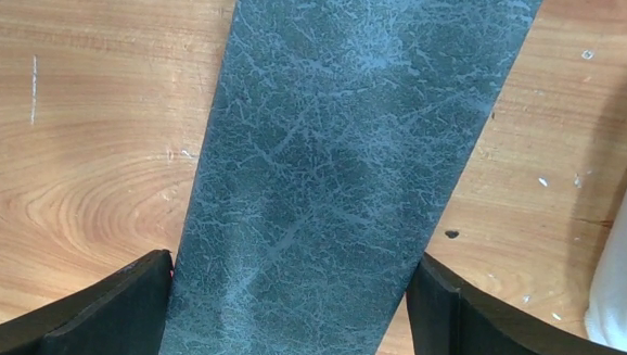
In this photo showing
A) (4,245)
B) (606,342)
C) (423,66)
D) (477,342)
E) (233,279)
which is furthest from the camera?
(4,245)

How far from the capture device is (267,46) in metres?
0.11

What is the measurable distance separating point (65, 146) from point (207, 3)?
0.07 m

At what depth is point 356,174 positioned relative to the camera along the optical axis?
0.12 meters

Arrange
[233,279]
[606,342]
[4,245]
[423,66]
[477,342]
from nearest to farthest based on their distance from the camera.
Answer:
1. [477,342]
2. [423,66]
3. [233,279]
4. [606,342]
5. [4,245]

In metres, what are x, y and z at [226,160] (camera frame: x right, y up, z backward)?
(-0.023, 0.004, -0.121)

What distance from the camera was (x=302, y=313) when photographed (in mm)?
133

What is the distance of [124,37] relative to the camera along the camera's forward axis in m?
0.15

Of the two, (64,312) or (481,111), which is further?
(481,111)

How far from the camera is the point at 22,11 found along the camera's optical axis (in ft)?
0.48

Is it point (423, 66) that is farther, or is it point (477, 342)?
point (423, 66)

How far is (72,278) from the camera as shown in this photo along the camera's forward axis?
0.18 m

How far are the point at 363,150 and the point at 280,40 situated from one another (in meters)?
0.03

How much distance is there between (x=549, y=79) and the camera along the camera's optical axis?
0.14 meters

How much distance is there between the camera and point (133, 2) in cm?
14.3

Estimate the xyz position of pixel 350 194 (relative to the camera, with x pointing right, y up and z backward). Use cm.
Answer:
(1.0, -0.5, -12.1)

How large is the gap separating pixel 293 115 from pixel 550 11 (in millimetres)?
82

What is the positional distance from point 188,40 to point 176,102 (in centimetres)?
2.0

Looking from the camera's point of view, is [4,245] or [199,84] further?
[4,245]

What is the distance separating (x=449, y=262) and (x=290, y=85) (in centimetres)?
9.2

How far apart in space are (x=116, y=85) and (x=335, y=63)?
3.16 inches

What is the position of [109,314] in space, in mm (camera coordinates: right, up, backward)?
(-44, -30, -98)

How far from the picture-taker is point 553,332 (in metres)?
0.08
